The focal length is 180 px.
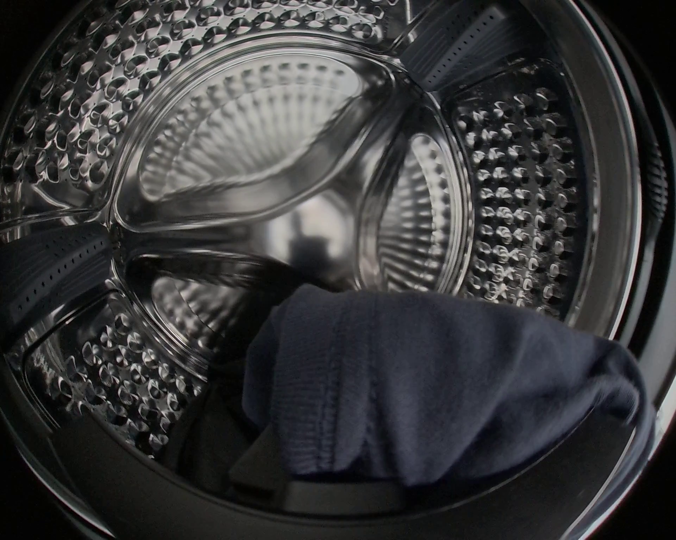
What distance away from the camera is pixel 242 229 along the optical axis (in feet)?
0.490

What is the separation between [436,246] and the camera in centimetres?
27.5

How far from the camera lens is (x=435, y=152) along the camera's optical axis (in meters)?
0.222

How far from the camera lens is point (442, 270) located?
0.916ft

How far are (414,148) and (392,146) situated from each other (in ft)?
0.212

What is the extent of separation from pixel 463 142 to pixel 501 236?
14.9 centimetres

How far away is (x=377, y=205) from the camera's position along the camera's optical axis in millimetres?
170

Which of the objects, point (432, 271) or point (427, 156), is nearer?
point (427, 156)

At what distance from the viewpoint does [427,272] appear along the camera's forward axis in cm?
28.6

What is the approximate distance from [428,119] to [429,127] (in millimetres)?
11

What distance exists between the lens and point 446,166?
23.2cm

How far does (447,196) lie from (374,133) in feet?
0.539

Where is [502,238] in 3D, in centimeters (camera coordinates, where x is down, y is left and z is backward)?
(-4.6, -23.5, -20.5)

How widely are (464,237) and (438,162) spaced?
125 mm

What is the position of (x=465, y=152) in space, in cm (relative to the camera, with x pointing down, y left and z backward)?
(-17.6, -18.9, -20.8)

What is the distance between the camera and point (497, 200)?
0.653 ft

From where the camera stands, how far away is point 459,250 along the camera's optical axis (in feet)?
0.873

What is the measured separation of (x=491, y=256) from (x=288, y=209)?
0.285 meters

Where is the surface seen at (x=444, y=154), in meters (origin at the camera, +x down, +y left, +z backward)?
(-0.174, -0.160, -0.222)

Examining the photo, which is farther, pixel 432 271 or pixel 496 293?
pixel 432 271
